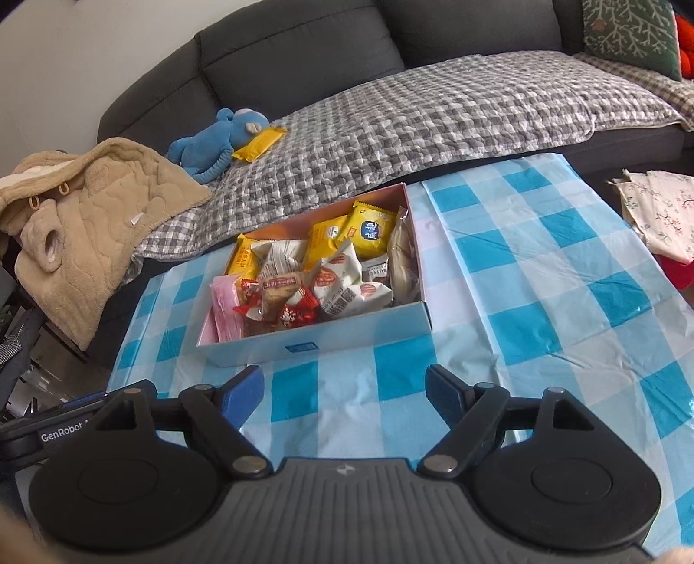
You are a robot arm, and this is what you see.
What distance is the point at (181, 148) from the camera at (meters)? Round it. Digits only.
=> 0.75
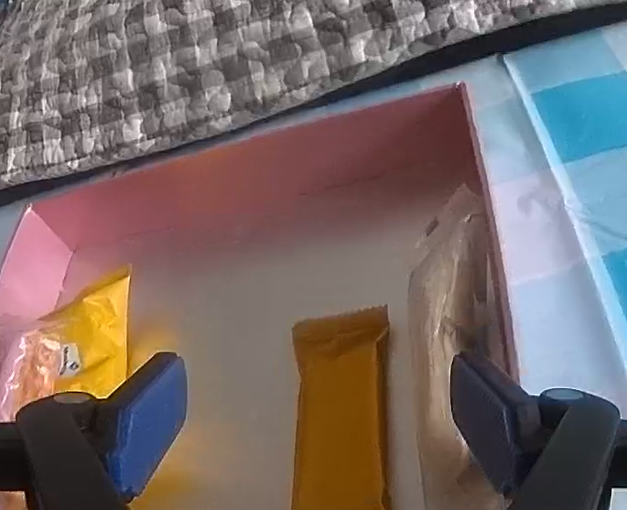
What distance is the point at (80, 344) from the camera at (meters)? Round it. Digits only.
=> 0.29
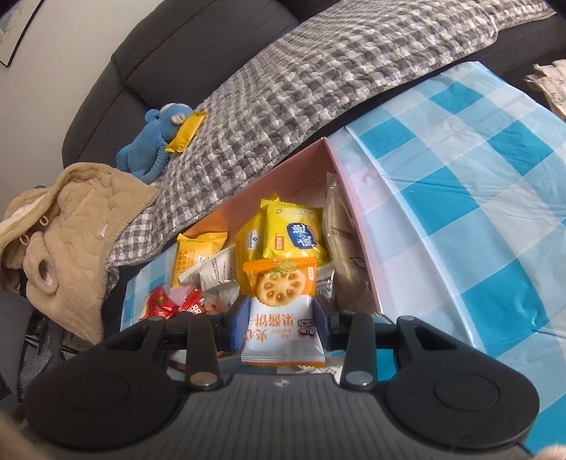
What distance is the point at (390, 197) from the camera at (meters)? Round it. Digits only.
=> 0.23
